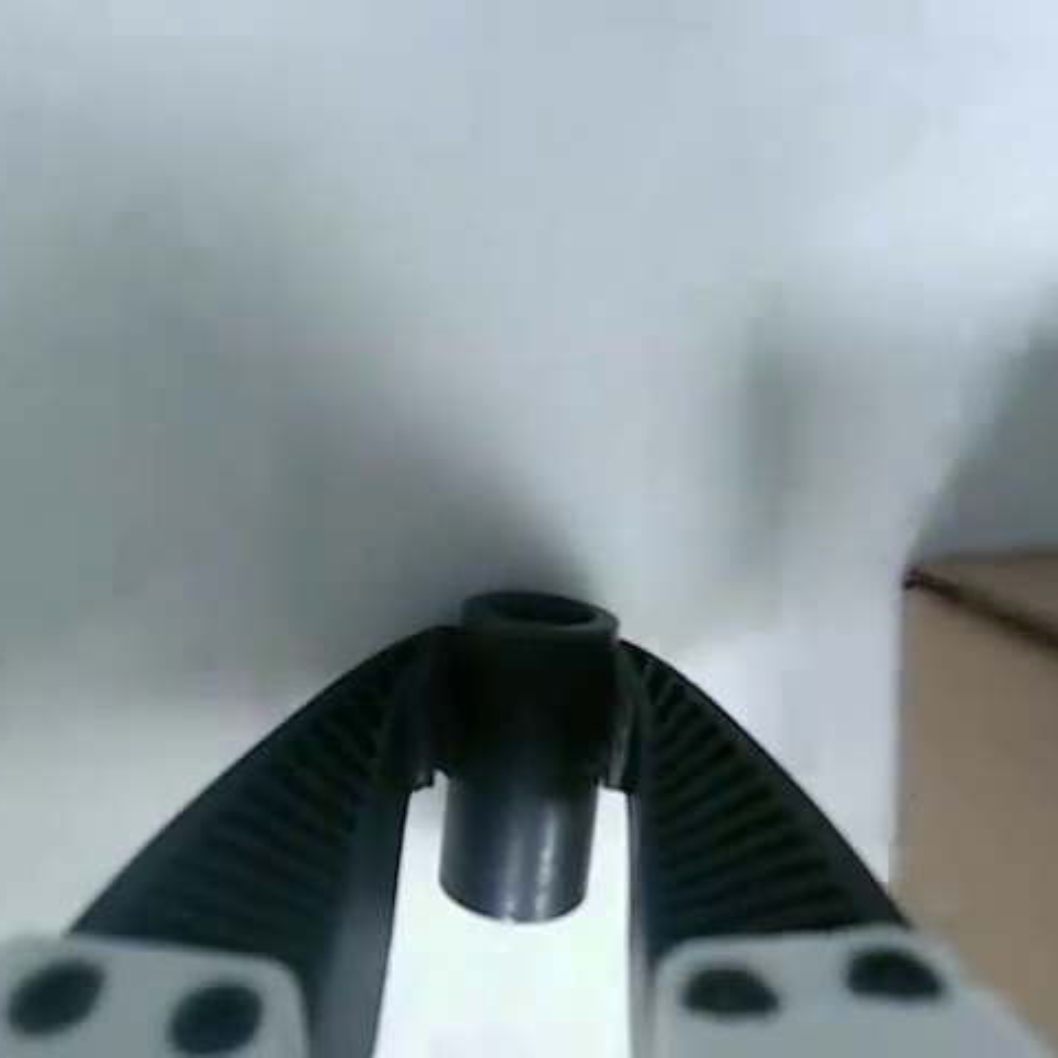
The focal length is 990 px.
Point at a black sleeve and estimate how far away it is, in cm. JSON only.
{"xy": [530, 761], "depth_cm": 12.9}
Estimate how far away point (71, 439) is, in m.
0.139
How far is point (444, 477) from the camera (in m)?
0.149
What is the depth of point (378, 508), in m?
0.149
